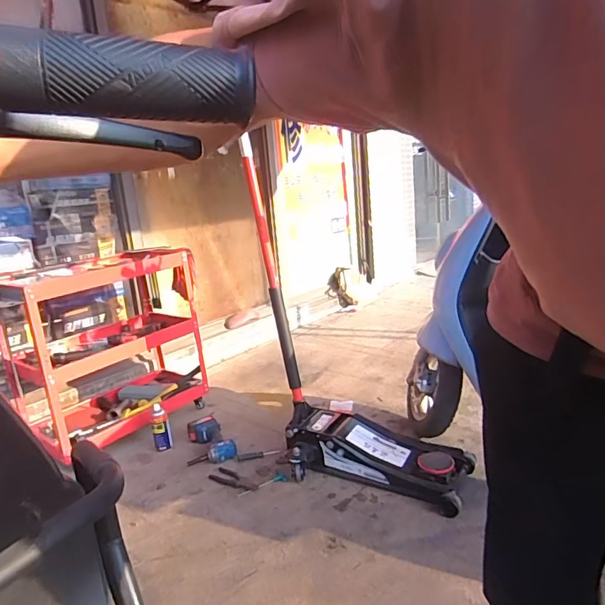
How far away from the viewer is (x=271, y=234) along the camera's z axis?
61.45 inches

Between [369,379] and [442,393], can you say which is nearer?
[442,393]

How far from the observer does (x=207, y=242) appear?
258.7 centimetres

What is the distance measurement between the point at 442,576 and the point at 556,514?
665 millimetres

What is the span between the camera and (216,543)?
131.5 centimetres

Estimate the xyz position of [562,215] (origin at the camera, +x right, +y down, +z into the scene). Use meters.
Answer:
(0.151, -0.051, 0.271)

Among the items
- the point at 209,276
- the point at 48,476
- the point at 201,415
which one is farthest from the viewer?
the point at 209,276

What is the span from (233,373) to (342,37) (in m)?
2.349

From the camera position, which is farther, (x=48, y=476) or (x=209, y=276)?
(x=209, y=276)

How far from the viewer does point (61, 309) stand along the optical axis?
210.8 centimetres

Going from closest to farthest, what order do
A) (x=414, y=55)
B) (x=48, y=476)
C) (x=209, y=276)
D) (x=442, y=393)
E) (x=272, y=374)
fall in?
(x=414, y=55), (x=48, y=476), (x=442, y=393), (x=272, y=374), (x=209, y=276)

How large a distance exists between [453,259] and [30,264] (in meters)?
1.725

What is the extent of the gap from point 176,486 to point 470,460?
0.969 metres

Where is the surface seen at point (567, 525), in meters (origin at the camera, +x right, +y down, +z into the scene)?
(0.330, 0.278, 0.582)

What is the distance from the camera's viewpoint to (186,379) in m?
2.080

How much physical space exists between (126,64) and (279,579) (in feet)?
4.144

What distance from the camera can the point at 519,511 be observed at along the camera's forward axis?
0.617 m

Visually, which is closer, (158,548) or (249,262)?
(158,548)

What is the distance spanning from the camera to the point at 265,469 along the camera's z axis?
1638 millimetres

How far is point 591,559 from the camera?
1.854 feet

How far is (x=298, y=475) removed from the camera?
153.2cm

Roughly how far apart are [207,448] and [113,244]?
1098 mm

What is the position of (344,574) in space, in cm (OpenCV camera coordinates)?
(10.5, 68.6, 117.9)
